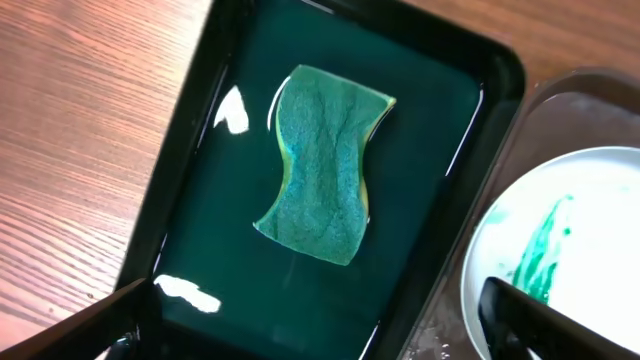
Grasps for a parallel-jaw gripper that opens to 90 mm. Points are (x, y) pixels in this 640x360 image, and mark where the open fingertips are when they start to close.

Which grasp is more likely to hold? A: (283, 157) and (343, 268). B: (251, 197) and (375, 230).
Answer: B

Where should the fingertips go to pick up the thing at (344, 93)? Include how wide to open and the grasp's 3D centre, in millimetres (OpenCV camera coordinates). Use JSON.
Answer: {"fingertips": [[265, 152], [383, 180]], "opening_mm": 83, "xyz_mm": [3, -10, 223]}

